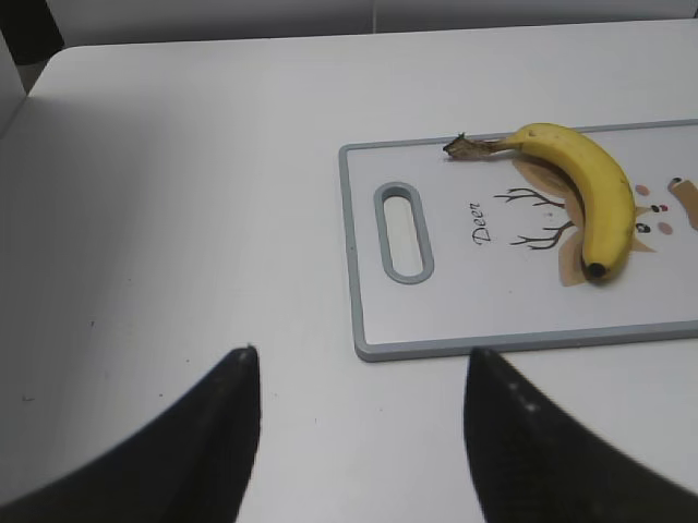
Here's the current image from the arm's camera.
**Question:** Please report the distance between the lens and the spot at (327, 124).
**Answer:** about 21.5 inches

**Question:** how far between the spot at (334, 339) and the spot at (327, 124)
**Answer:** about 9.8 inches

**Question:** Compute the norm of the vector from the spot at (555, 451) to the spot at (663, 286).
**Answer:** about 15.2 inches

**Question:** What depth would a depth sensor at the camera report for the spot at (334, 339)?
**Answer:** about 15.2 inches

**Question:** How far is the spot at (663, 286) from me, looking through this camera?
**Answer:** about 16.0 inches

